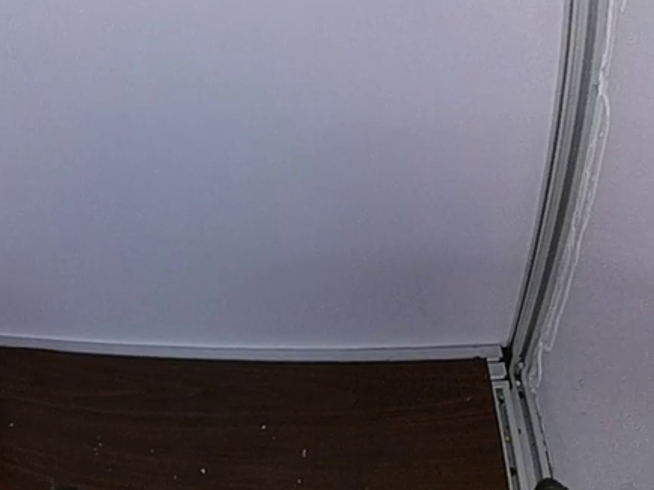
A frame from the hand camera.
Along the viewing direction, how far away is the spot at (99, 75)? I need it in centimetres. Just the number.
44.9
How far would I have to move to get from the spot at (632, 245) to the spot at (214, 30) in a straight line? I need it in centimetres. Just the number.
40.3
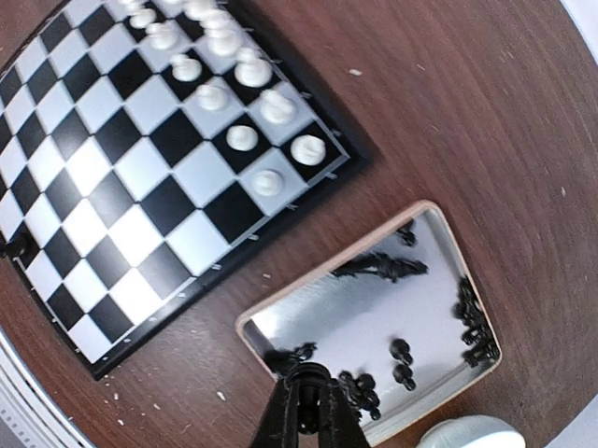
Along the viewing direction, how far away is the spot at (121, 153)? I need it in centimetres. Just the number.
18.9
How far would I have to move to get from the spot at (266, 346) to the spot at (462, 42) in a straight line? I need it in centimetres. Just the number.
29.2
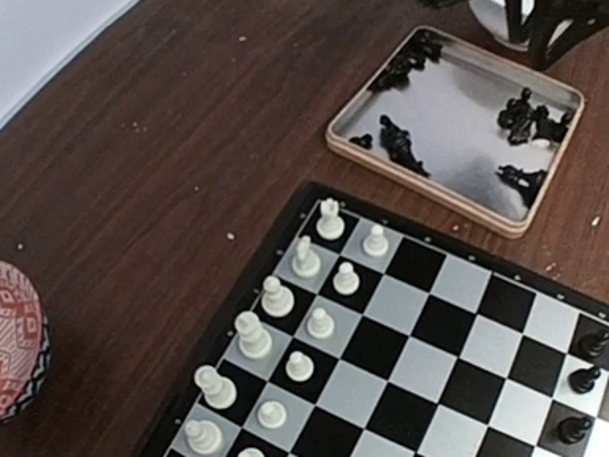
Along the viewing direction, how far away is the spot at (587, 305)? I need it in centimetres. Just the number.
31.2
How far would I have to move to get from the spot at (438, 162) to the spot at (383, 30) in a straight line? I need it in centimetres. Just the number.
17.1
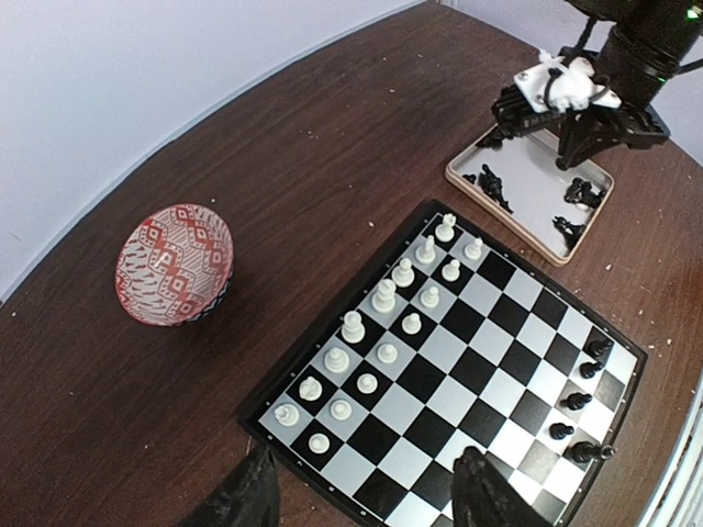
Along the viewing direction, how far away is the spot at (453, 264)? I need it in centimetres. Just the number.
31.7
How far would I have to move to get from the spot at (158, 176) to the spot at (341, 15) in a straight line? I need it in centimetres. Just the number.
40.9
